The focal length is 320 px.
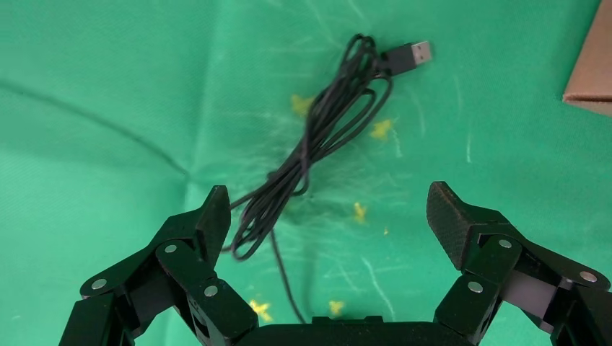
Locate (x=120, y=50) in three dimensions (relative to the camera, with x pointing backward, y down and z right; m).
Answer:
(-0.163, -0.066, -0.098)

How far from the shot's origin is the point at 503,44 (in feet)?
0.682

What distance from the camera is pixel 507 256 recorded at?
9.2cm

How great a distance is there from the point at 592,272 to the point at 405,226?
0.464 feet

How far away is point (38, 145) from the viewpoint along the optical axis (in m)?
0.167

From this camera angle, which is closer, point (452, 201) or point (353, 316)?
point (452, 201)

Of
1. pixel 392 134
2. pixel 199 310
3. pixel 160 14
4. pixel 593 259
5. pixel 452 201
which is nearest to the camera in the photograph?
pixel 199 310

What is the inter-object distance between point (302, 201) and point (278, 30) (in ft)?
0.342

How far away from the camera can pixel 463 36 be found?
0.657ft

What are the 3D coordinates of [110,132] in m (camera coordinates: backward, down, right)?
(-0.173, -0.024, -0.109)

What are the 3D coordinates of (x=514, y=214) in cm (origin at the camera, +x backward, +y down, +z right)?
(-25.0, 3.0, 16.6)

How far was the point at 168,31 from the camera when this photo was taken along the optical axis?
0.165 meters

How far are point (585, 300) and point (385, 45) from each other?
0.159 meters

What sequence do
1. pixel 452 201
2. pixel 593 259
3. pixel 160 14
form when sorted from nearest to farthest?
1. pixel 452 201
2. pixel 160 14
3. pixel 593 259

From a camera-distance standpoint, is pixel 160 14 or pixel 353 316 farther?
pixel 353 316

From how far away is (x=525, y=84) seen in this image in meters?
0.220

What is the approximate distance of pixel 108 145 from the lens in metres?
0.174

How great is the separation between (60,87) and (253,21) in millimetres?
107

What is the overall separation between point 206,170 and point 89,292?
11.1 cm

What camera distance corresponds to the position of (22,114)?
6.37 inches

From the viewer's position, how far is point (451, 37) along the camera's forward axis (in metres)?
0.199

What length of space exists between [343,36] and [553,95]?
16.6 centimetres

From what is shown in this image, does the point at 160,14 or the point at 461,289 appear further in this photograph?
the point at 160,14
